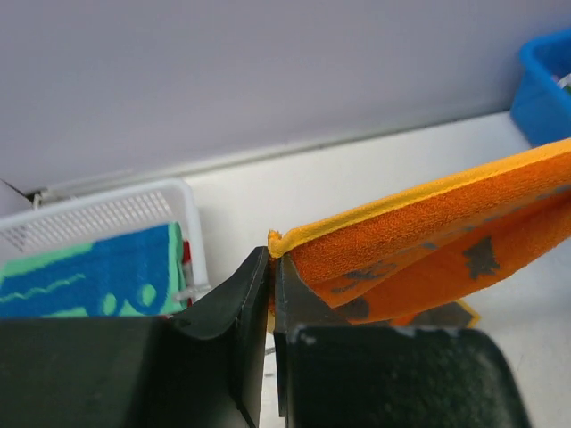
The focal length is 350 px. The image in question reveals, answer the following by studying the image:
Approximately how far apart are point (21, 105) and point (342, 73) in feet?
1.586

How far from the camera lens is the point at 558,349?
451mm

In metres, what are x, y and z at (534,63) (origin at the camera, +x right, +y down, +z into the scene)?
(0.372, -0.229, 0.514)

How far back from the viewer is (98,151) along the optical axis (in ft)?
2.037

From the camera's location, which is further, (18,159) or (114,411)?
(18,159)

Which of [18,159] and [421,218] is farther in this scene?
[18,159]

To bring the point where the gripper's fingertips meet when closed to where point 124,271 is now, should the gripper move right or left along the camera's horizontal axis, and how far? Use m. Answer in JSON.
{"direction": "left", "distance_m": 0.212}

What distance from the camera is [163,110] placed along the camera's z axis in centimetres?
55.9

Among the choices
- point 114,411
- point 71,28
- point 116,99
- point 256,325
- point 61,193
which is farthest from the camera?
point 61,193

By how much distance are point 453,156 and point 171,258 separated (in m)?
0.495

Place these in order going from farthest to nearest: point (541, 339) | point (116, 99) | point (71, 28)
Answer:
point (116, 99), point (541, 339), point (71, 28)

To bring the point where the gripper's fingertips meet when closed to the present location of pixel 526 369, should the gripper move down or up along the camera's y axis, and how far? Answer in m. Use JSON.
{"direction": "down", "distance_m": 0.177}

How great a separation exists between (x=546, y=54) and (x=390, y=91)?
23.6 cm

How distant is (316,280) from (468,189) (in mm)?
79

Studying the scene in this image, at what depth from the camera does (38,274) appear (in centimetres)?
48.6

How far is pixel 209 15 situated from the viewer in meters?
0.435

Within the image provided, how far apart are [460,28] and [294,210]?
1.209 feet

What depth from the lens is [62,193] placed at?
2.272ft

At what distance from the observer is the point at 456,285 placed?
21.7 centimetres

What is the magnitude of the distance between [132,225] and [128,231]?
0.017 meters

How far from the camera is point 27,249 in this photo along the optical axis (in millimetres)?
549

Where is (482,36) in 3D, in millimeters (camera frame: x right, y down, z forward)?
(302, -277, 527)

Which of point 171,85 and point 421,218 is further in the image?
point 171,85

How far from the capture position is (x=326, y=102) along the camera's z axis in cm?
59.8

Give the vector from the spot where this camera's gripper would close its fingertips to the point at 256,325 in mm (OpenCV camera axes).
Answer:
(-2, 10, -61)

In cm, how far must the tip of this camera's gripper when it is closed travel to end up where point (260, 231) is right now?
43.2

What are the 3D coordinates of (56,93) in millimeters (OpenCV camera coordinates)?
(-328, -181, 501)
